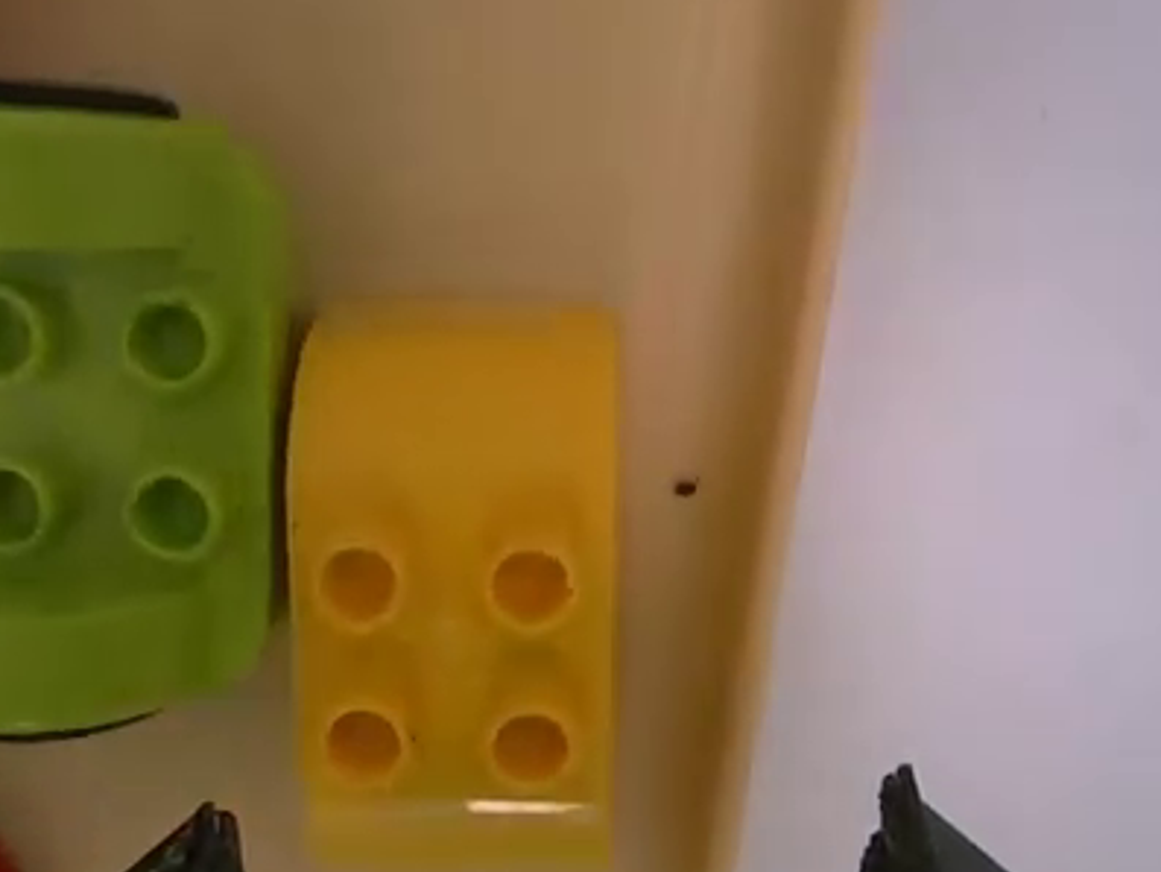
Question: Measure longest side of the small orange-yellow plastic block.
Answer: close to 5.7 centimeters

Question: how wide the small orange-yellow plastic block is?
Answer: About 3.1 centimeters across.

